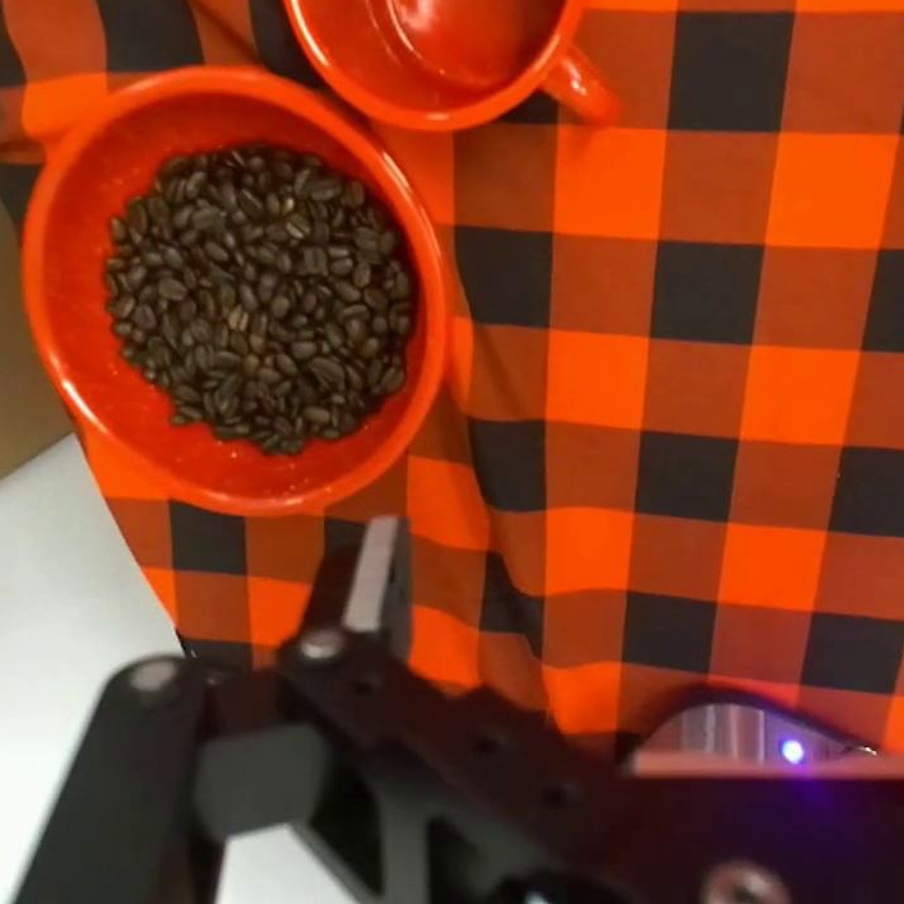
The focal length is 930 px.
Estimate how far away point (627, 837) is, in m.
0.079
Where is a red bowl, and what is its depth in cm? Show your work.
Position in the image: (84, 330)
Edges: (54, 147), (417, 429)
Span in pixels = sqrt((417 - 54)^2 + (429 - 147)^2) = 460 px
Physical span ≈ 16.9 cm
Depth = focal length * physical span / span in pixels = 930 * 16.9 / 460 = 34.2 cm
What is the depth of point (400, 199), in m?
0.331
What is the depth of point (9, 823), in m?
0.689
